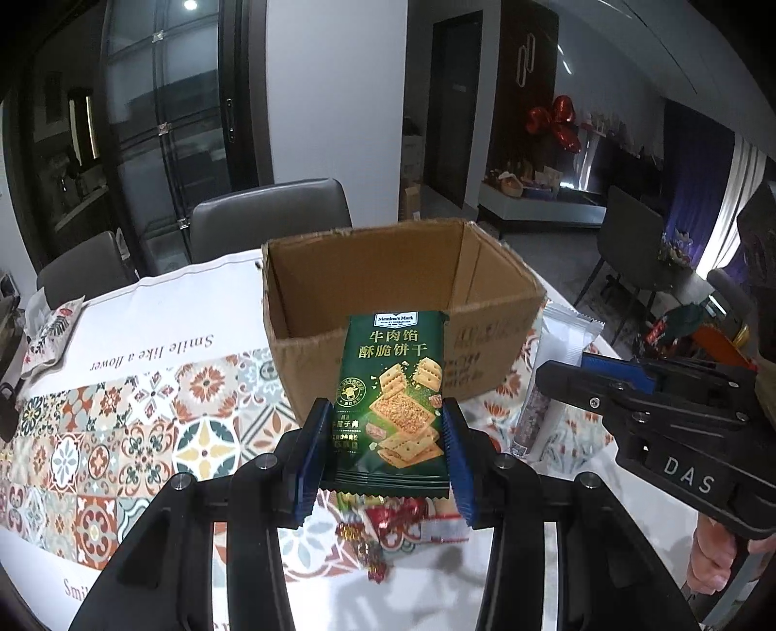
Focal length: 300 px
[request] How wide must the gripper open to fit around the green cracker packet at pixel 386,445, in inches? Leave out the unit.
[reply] 1.7
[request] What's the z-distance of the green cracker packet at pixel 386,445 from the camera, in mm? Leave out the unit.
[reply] 105
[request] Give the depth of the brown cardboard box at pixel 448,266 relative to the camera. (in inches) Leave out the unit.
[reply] 14.4
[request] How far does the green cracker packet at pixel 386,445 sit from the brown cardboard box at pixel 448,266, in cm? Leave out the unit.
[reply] 30.0
